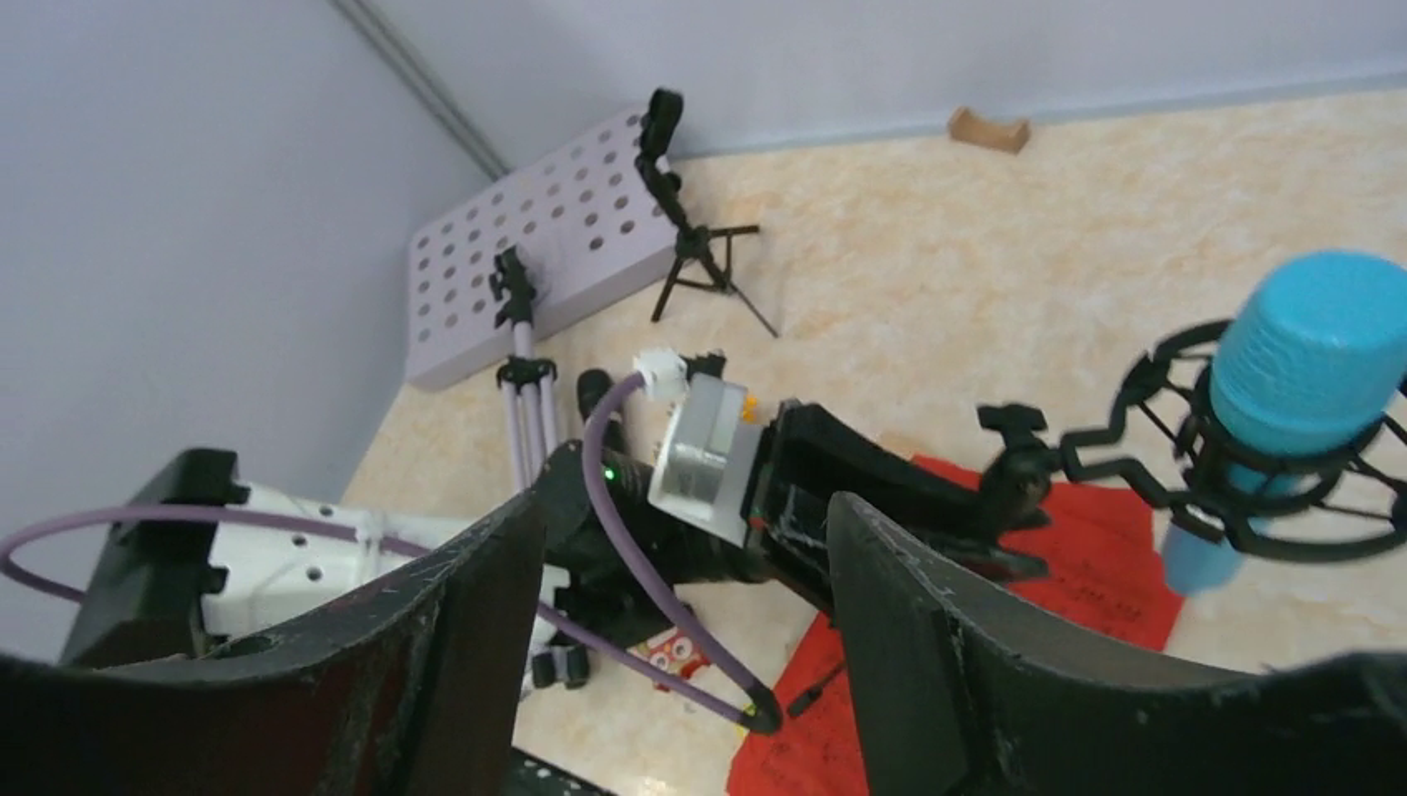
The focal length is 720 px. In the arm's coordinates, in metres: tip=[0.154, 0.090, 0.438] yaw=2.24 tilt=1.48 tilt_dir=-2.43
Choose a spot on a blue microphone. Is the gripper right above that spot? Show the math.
Blue microphone: at (1311, 355)
Spot straight below the gripper: (965, 765)
Gap right in the picture: about 0.149 m
Gap up in the picture: about 0.055 m
Picture right, in the arm's axes = (cos(yaw), sin(yaw)) = (cos(2.24), sin(2.24)) = (-0.620, 0.784)
Picture up, in the arm's axes = (-sin(yaw), cos(yaw)) = (-0.784, -0.620)
Move = gap right * picture right + gap up * picture up = 0.149 * (-0.620, 0.784) + 0.055 * (-0.784, -0.620) = (-0.135, 0.083) m
Goal = tip + move = (0.154, 0.090) + (-0.135, 0.083) = (0.019, 0.173) m
Distance to move = sqrt((-0.135)^2 + 0.083^2) = 0.158 m
Lined up (within 0.02 m)? 0.158 >= 0.02, so no
